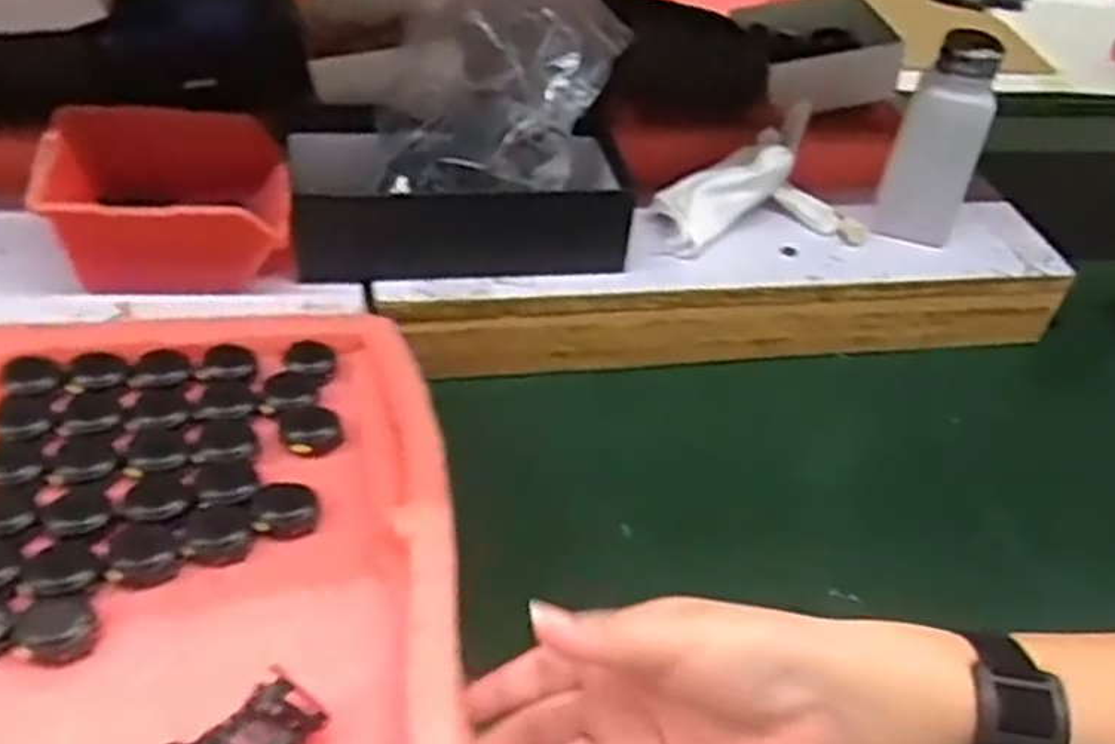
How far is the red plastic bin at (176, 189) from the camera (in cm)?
57.8
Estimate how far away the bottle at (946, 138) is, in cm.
69.7
